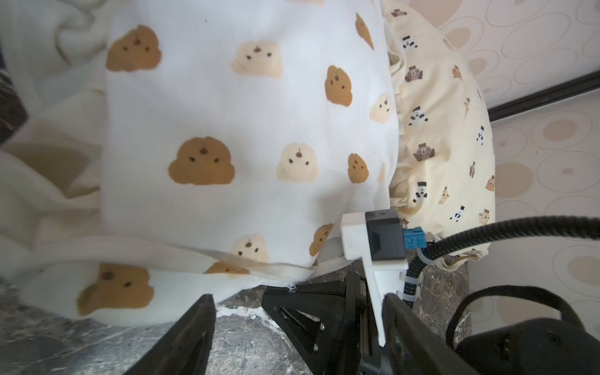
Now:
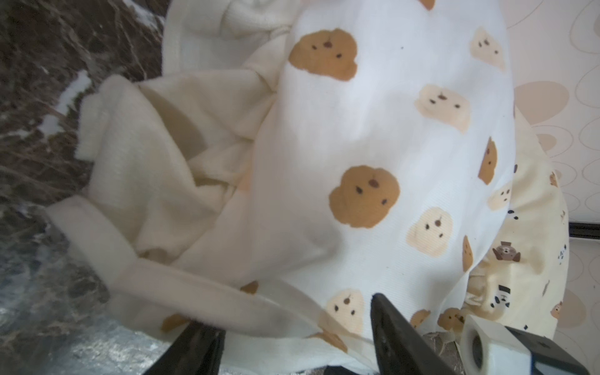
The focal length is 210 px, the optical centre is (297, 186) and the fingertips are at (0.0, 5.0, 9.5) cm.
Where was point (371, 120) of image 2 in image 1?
[191, 94]
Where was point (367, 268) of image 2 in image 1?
[255, 213]
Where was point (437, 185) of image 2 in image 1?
[283, 124]
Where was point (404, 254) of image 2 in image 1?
[284, 189]
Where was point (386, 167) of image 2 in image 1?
[212, 133]
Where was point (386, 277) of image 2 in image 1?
[277, 213]
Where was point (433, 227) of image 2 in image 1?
[296, 160]
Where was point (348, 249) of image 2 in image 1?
[222, 205]
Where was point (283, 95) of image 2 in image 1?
[110, 100]
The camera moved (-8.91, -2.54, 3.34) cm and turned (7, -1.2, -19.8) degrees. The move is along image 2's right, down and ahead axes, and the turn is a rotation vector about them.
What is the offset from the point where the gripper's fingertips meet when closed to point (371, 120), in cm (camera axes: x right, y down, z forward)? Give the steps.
In image 1: (191, 94)
Lens distortion: small
Without the rotation = (191, 94) rotated by (-7, 1.2, 19.8) degrees = (233, 96)
Shift in x = 233 - 371 = -138 px
Pixels from centre = 233 - 297 = -64 px
Depth = (focal length × move right - pixels from centre × move ahead) / shift = (210 × (-8.91) - (-64) × 3.34) / (-138) = (-1871.1 - (-213.76)) / (-138) = -1657.34 / (-138) = 12.0 cm
Right of the camera ≈ 4.2 cm
Down from the camera ≈ -3.6 cm
Offset = (right, down, depth) - fingertips = (4.2, -3.6, 12.0) - (0.0, 5.0, 9.5) = (4.2, -8.6, 2.5) cm
If I closed now, would that point be between the fingertips? no
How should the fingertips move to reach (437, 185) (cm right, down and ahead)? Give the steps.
In image 1: (283, 124)
Lens distortion: small
Without the rotation = (283, 124) rotated by (-7, 1.2, 19.8) degrees = (305, 150)
Shift in x = 305 - 437 = -132 px
Pixels from centre = 305 - 297 = 8 px
Depth = (focal length × move right - pixels from centre × move ahead) / shift = (210 × (-8.91) - 8 × 3.34) / (-132) = (-1871.1 - 26.72) / (-132) = -1897.82 / (-132) = 14.4 cm
Right of the camera = (x - centre x) × depth / focal length = (437 - 297) × 14.4 / 210 = 9.6 cm
Down from the camera = (y - centre y) × depth / focal length = (185 - 186) × 14.4 / 210 = -0.1 cm
Offset = (right, down, depth) - fingertips = (9.6, -0.1, 14.4) - (0.0, 5.0, 9.5) = (9.6, -5.1, 4.9) cm
If I closed now, would that point be between the fingertips? no
